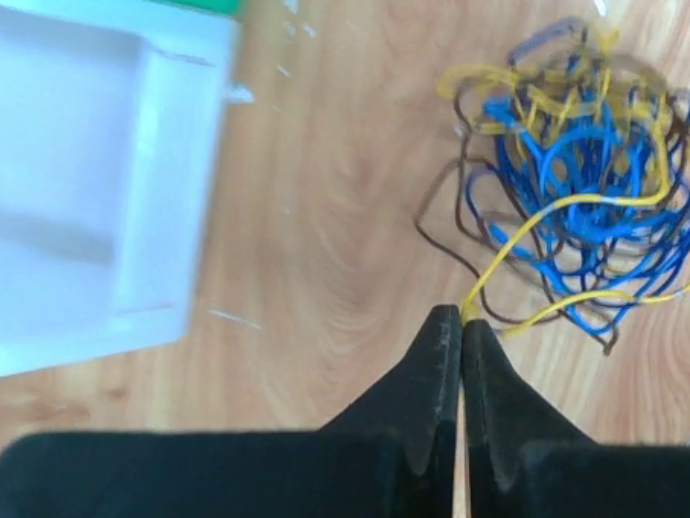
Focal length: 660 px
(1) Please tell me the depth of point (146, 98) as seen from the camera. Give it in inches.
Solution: 8.7 in
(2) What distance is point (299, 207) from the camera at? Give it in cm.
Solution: 27.3 cm
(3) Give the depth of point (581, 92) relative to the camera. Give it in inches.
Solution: 9.2 in
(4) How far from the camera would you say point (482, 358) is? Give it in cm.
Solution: 11.0 cm
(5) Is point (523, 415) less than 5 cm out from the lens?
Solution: No
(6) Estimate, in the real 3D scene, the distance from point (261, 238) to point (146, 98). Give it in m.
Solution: 0.078 m
